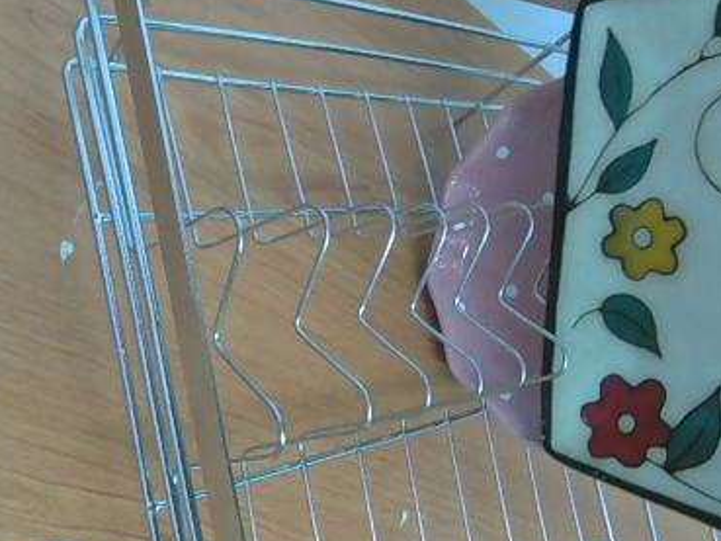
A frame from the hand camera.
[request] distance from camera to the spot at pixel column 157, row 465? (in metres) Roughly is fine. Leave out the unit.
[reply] 0.30
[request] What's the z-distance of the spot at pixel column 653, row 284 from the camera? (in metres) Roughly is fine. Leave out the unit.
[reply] 0.32
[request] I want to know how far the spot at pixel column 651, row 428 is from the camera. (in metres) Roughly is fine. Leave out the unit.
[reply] 0.32
